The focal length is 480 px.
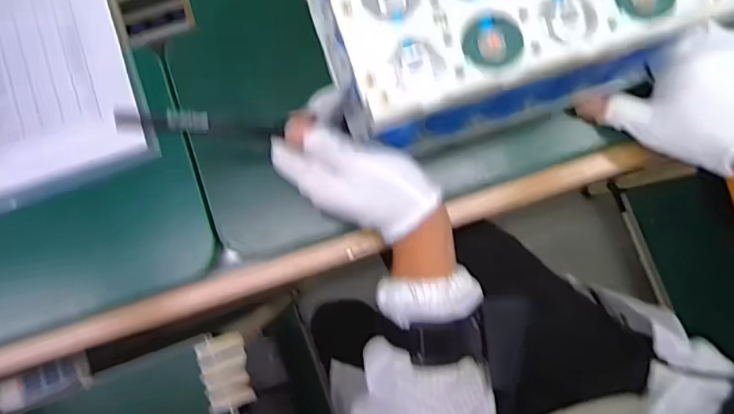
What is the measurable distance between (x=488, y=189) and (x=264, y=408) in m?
0.773

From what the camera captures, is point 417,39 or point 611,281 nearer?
point 417,39

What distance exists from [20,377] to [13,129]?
1.318 ft

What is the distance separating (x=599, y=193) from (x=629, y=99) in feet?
3.102

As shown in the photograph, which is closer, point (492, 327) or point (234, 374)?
point (492, 327)

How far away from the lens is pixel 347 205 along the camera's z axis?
0.332 m

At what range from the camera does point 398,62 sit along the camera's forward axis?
256 millimetres

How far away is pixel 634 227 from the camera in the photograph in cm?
111.2

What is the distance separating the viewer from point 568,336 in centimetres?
52.4

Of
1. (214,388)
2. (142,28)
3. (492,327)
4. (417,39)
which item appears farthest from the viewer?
(142,28)

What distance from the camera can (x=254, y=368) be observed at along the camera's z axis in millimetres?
992

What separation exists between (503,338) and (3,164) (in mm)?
430

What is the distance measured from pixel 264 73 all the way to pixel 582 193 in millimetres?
1046

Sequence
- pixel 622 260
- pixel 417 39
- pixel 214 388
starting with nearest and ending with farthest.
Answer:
1. pixel 417 39
2. pixel 214 388
3. pixel 622 260

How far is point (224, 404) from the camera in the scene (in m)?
0.412

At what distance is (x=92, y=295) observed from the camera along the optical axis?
785 mm

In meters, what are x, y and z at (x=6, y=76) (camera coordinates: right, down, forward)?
(-0.311, -0.113, 0.392)

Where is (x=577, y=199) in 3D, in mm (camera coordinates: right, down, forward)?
(533, -19, 1257)

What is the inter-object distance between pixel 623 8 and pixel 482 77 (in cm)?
8.3

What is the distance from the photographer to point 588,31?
0.861ft

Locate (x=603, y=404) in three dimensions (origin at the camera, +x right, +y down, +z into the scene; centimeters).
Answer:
(21.9, 18.4, 45.9)

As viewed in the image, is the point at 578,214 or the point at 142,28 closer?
the point at 142,28

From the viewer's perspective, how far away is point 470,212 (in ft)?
1.376
